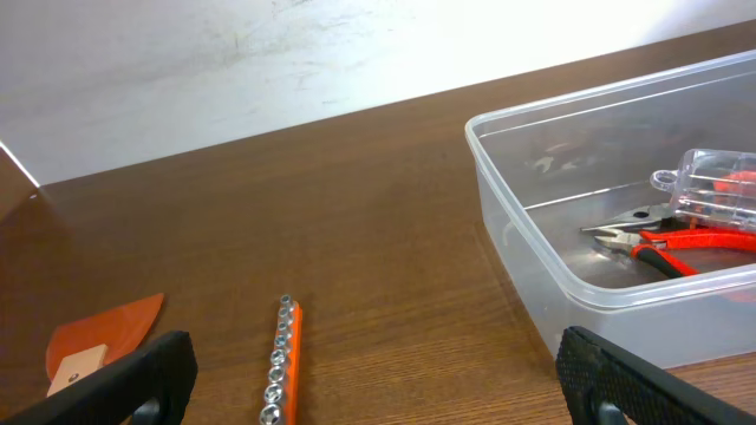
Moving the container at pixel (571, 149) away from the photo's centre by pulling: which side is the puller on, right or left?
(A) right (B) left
A

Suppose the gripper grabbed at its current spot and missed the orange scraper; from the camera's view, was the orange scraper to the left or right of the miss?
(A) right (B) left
B

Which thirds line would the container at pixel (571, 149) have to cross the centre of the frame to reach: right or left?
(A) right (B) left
B

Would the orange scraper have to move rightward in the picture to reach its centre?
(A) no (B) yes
B

